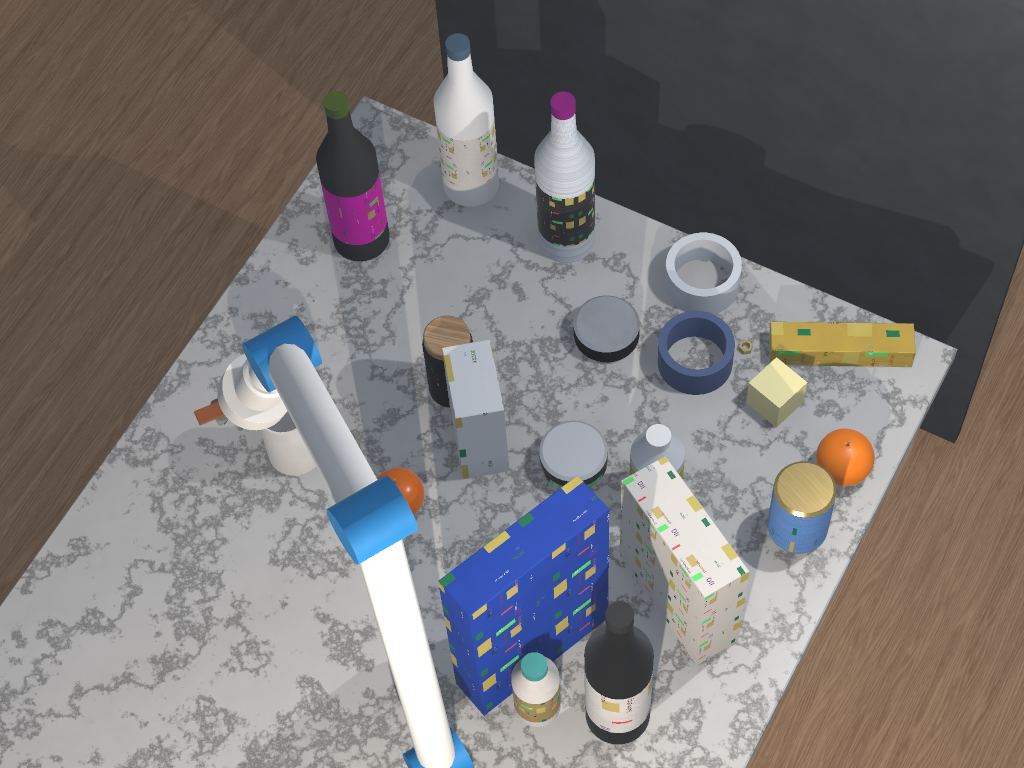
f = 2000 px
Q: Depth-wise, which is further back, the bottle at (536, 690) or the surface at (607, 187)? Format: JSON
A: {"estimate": "surface at (607, 187)"}
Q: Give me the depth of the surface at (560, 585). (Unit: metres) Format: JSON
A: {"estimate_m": 2.20}
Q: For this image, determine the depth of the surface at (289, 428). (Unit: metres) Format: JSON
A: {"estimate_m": 2.54}
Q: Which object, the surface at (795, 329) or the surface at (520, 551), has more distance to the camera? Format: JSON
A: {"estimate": "surface at (795, 329)"}
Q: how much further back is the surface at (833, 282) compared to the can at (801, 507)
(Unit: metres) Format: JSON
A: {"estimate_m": 0.65}
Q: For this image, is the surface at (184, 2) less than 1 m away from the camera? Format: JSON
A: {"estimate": false}
